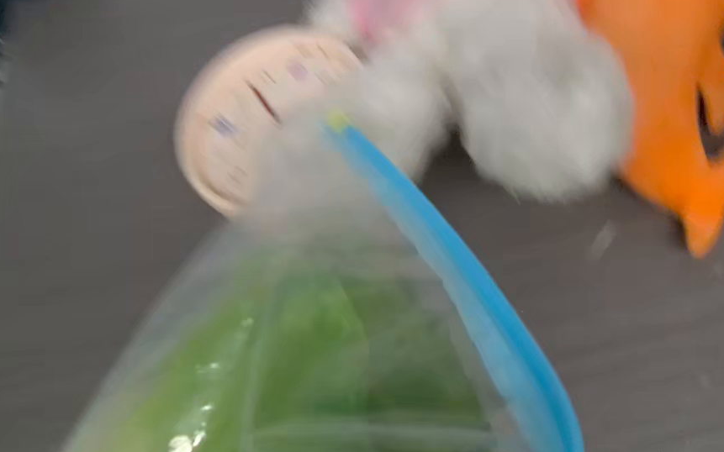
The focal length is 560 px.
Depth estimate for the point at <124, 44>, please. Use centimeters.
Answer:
48.5 cm
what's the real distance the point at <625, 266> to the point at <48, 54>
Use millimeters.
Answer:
471 mm
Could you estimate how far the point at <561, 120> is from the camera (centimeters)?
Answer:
20.5 cm
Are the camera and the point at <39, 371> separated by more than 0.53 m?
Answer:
No
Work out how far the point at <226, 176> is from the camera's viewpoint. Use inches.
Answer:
13.9 in
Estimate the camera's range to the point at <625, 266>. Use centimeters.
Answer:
28.3 cm
